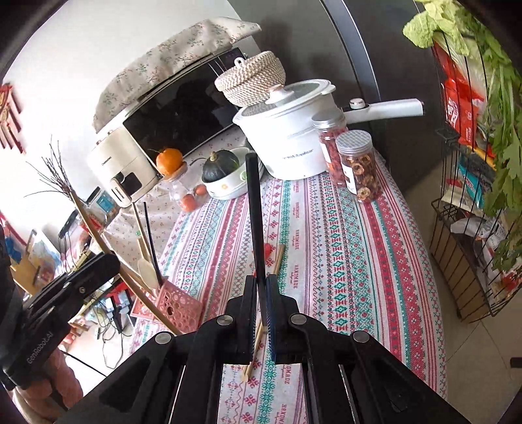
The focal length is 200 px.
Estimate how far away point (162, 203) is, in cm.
71.8
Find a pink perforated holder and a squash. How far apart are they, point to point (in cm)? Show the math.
Pink perforated holder: pixel (182, 310), depth ≈ 29.6 cm
Squash: pixel (222, 162), depth ≈ 47.4 cm
Offset across the image ≈ 30.2 cm
Depth offset = 47.4 - 29.6 = 17.8 cm
Distance = √(offset across the image² + depth offset²) = √(30.2² + 17.8²) = 35.1 cm
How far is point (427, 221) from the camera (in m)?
0.499
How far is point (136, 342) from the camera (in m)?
0.342
